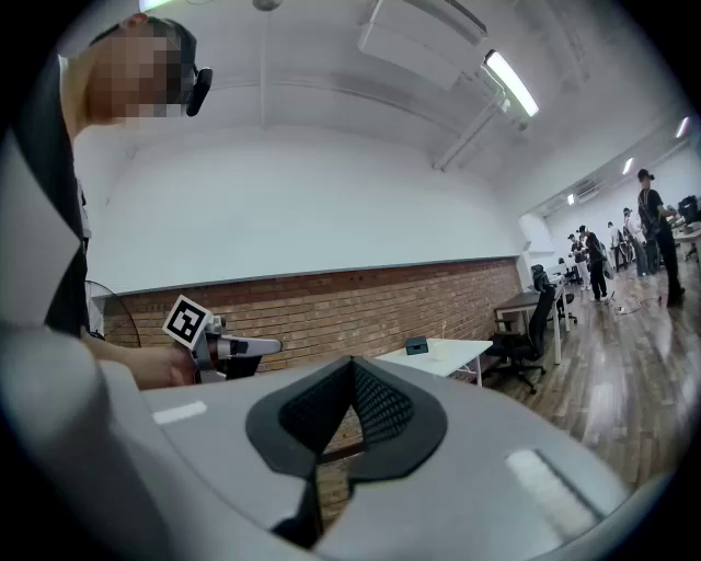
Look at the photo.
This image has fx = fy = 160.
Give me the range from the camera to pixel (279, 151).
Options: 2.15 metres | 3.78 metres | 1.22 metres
1.22 metres
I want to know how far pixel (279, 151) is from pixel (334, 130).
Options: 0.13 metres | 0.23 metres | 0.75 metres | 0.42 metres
0.75 metres
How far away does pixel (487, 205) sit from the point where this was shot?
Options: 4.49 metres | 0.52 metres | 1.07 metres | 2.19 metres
2.19 metres
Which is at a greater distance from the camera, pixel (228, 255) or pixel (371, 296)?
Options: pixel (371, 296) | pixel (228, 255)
pixel (371, 296)
